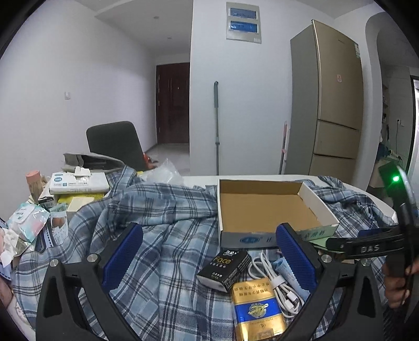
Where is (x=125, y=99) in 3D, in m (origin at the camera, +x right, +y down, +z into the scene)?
(-1.447, -1.332, 2.276)

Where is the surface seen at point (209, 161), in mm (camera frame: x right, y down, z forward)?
(0, -147, 1516)

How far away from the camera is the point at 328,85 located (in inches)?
29.58

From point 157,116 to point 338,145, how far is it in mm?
3986

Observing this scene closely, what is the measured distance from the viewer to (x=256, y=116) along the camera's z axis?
1.343 m

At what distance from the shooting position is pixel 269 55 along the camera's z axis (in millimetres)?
1093

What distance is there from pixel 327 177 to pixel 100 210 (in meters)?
0.726

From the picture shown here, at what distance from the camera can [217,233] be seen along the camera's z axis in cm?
29.1

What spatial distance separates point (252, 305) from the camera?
138 mm

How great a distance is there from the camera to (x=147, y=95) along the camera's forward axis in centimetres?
313.1

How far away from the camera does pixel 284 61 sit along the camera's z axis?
43.38 inches

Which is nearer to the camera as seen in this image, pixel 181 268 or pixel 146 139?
pixel 181 268

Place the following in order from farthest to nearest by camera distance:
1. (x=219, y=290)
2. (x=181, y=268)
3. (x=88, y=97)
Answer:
(x=88, y=97), (x=181, y=268), (x=219, y=290)

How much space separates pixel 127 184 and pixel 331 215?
48.8 centimetres

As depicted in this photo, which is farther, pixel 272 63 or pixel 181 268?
pixel 272 63

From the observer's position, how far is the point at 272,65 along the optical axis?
44.79 inches

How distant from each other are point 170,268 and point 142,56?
3.781 meters
